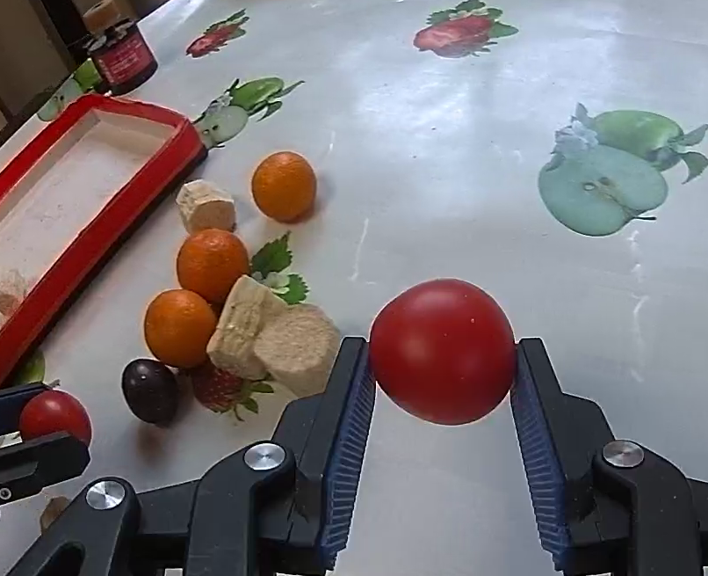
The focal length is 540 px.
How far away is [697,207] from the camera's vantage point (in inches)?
7.87

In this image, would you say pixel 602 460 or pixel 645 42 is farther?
pixel 645 42

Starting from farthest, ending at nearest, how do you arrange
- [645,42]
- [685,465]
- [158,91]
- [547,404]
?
[158,91] > [645,42] > [685,465] > [547,404]

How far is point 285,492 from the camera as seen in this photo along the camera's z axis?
0.085 m

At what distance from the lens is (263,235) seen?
0.281m

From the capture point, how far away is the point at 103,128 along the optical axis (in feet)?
1.445

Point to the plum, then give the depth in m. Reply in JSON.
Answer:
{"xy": [150, 390], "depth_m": 0.217}

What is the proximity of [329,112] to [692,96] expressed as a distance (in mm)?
220

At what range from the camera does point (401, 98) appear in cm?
31.4

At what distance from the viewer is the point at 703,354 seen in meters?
0.165

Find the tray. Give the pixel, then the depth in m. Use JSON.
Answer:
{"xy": [61, 277], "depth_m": 0.286}

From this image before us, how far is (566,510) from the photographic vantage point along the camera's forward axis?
2.87 inches

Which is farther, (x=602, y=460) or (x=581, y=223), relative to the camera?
(x=581, y=223)

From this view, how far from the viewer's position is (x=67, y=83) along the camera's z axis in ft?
1.657

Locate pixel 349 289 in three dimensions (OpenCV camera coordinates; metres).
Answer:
(-0.002, 0.001, 0.240)

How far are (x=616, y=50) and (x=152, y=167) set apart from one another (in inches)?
11.67

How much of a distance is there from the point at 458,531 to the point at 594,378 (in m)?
0.072

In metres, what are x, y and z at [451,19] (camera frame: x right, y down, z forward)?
(0.068, -0.198, 0.362)

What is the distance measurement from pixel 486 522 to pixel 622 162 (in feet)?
0.573
